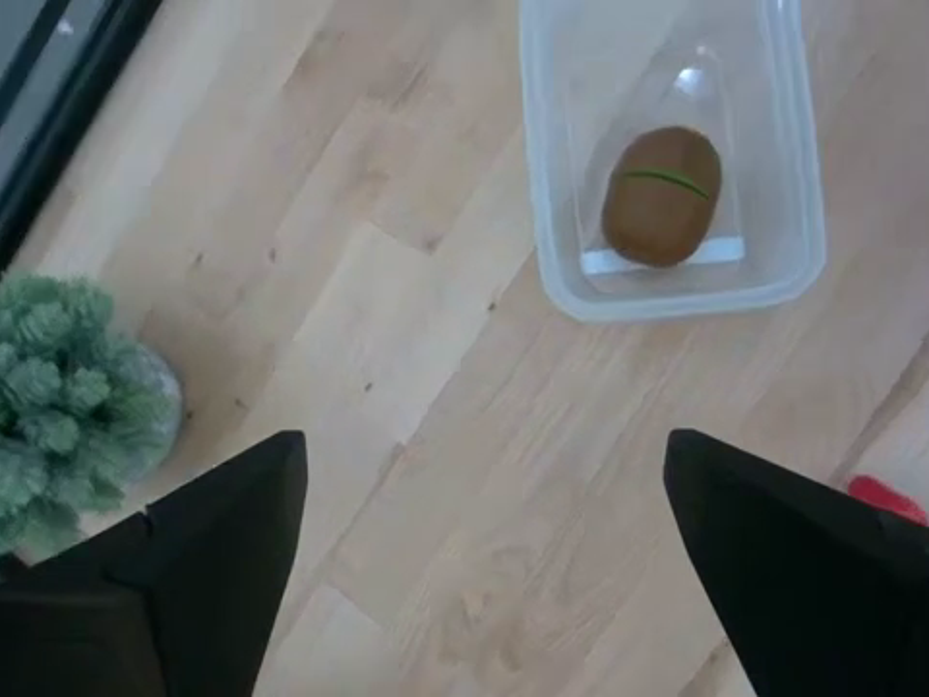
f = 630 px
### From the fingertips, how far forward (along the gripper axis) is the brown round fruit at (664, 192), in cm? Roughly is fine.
20cm

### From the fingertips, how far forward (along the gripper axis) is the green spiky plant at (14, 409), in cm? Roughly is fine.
16cm

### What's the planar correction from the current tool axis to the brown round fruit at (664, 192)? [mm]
Right: 94mm, up: 27mm

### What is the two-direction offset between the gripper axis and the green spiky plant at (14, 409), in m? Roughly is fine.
Left: 0.20m, down: 0.06m

